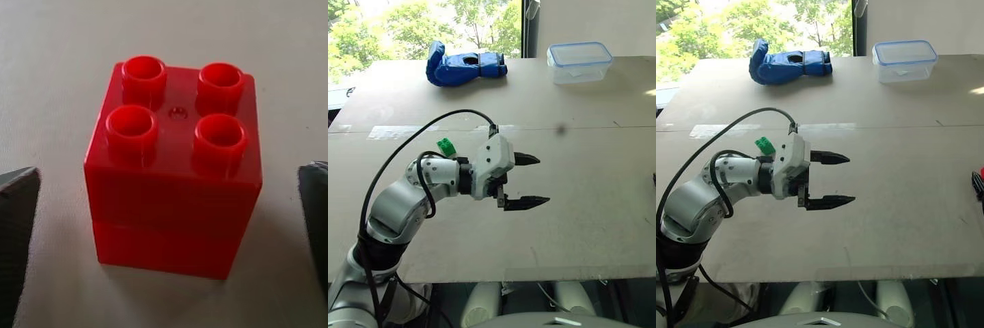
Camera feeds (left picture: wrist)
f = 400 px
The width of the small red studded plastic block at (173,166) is 3 cm.
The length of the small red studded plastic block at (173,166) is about 5 cm.
